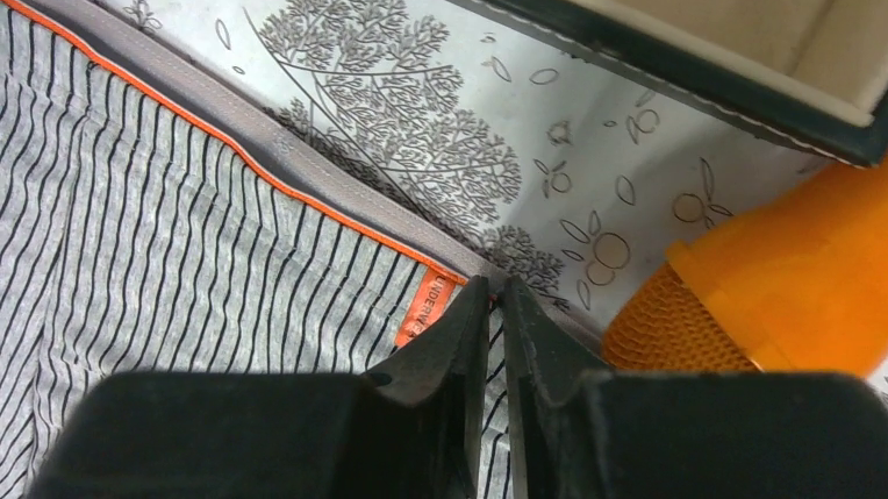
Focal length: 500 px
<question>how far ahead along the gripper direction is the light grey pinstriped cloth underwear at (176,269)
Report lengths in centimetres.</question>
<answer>approx. 1.7cm</answer>
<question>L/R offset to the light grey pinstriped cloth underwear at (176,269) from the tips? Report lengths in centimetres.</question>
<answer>left by 11.1cm</answer>
